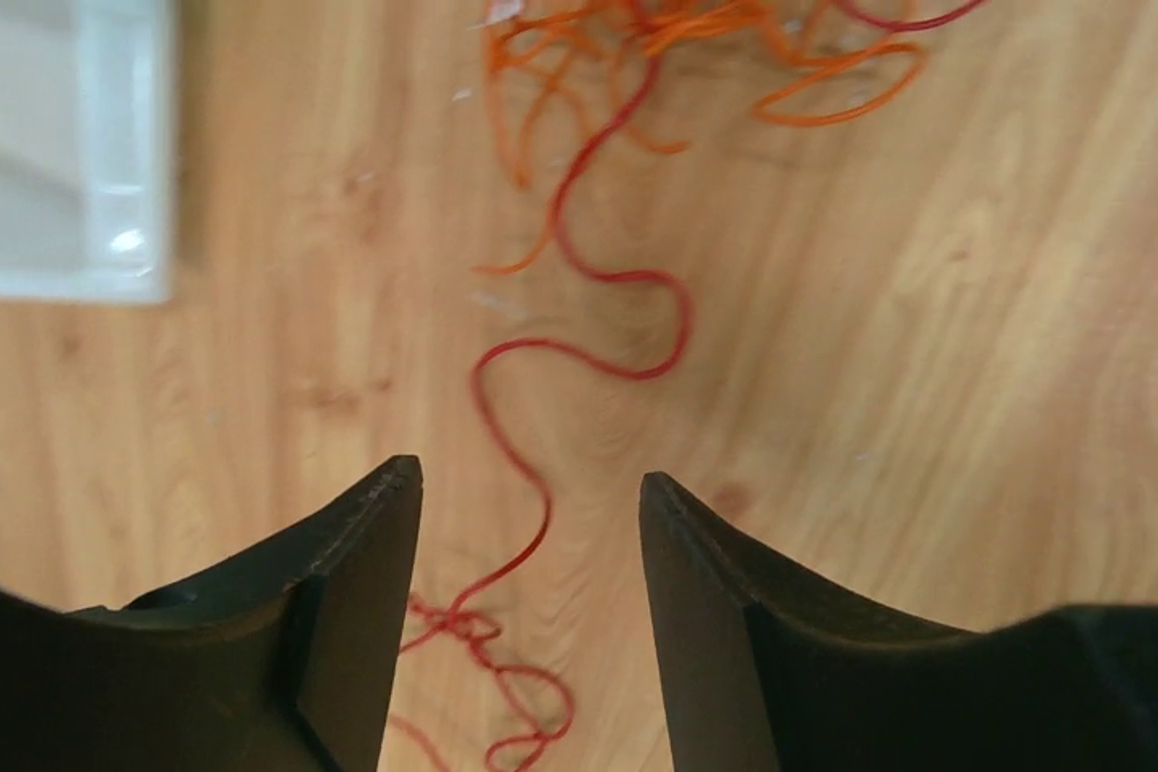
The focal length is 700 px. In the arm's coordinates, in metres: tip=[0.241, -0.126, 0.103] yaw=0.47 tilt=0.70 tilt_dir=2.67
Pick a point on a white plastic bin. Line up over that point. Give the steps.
White plastic bin: at (5, 95)
Spot straight below the gripper: (659, 368)
Offset right in the image: about -0.323 m
Offset up in the image: about 0.091 m
Image right, in the arm's axes = (cos(yaw), sin(yaw)) = (cos(0.47), sin(0.47)) = (0.892, 0.453)
Image up, in the arm's axes = (-sin(yaw), cos(yaw)) = (-0.453, 0.892)
Move = offset right * image right + offset up * image up = -0.323 * (0.892, 0.453) + 0.091 * (-0.453, 0.892) = (-0.329, -0.065) m
New position = tip + move = (0.241, -0.126) + (-0.329, -0.065) = (-0.088, -0.191) m
Length of the move = sqrt((-0.329)^2 + (-0.065)^2) = 0.335 m
Lined up before the move (within 0.02 m)? 0.335 >= 0.02, so no
